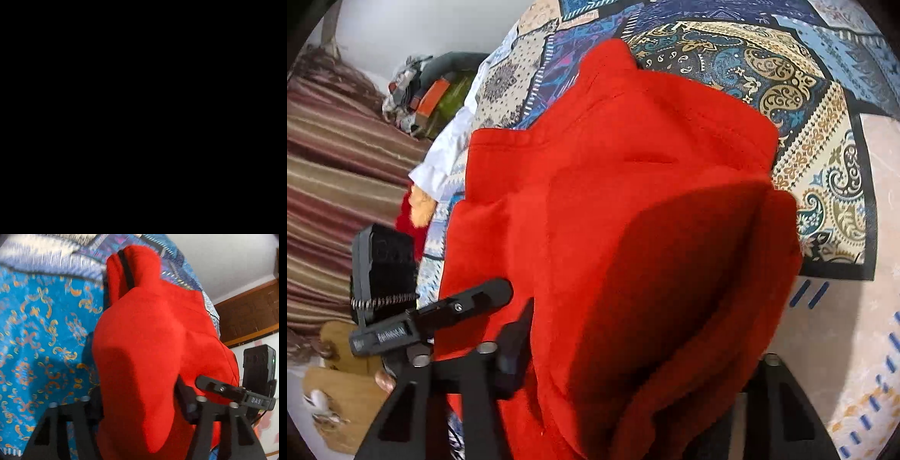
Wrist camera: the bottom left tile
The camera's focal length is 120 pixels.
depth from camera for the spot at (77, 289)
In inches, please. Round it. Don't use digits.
Five inches.
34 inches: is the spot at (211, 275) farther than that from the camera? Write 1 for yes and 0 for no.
1
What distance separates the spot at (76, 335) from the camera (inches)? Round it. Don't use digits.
Five inches.
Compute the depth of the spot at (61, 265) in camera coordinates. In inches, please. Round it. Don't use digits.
Four inches.
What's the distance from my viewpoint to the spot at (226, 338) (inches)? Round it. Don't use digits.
Sixty-one inches.
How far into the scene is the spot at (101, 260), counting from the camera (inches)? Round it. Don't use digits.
Six inches.
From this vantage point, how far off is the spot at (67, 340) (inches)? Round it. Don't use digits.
Four inches.
